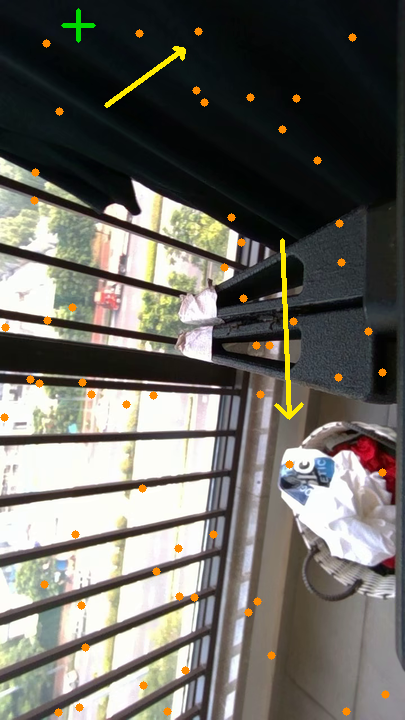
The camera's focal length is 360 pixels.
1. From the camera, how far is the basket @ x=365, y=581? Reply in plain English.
33.7 inches or so.
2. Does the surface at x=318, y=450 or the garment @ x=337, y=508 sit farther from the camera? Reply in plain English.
The more distant is the surface at x=318, y=450.
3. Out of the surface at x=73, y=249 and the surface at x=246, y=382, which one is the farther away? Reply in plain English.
The more distant is the surface at x=246, y=382.
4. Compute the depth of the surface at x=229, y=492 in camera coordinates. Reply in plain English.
Its depth is about 47.3 inches.
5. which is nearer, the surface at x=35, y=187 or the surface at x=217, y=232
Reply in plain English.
The closer one is the surface at x=35, y=187.
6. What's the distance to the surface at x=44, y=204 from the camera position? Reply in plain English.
That's 28.2 inches.
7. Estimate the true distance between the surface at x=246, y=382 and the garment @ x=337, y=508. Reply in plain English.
About 20.1 inches, straight-line.
